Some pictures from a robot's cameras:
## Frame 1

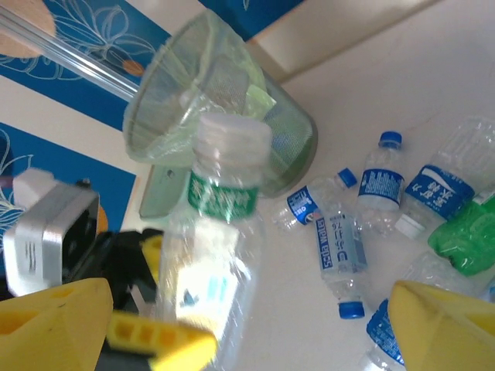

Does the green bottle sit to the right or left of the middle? right
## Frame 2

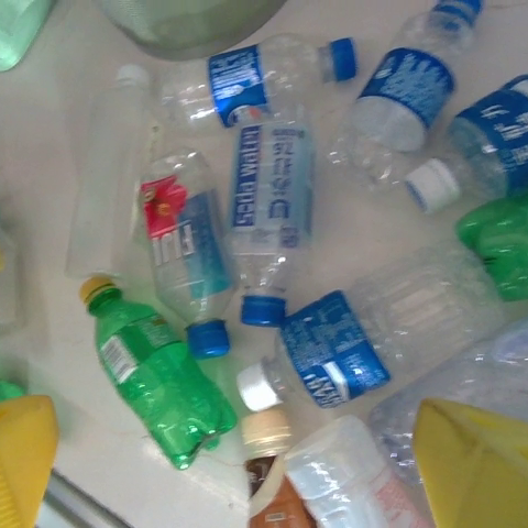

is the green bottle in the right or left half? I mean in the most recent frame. left
